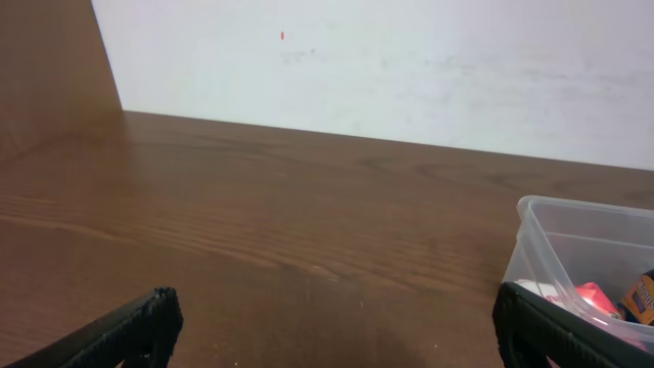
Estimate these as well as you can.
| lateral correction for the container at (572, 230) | right by 8.7 inches |
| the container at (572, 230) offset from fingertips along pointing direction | 7.1 inches |
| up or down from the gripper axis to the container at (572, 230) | down |
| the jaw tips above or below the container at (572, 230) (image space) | below |
